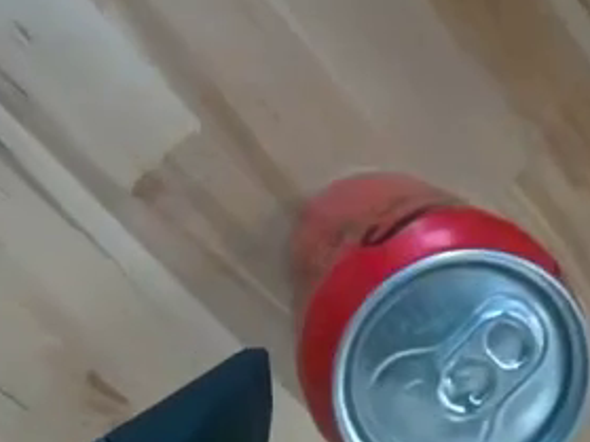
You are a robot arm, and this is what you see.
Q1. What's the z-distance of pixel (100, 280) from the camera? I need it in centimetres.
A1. Approximately 25.3 cm

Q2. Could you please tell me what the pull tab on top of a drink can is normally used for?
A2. It is normally used to open the can so that someone can drink or pour what is inside.

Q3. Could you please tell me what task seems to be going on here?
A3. The gripper appears to be approaching an item on the wooden surface, perhaps to pick it up.

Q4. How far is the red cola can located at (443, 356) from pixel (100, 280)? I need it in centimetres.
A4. Approximately 15.4 cm

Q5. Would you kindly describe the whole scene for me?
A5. A red drink can with a silver top stands on a light wooden surface with visible grain. A dark shape, probably part of the gripper, pokes in from the bottom edge. The view is from above and slightly blurry.

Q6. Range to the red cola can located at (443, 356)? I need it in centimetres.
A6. Approximately 13.3 cm

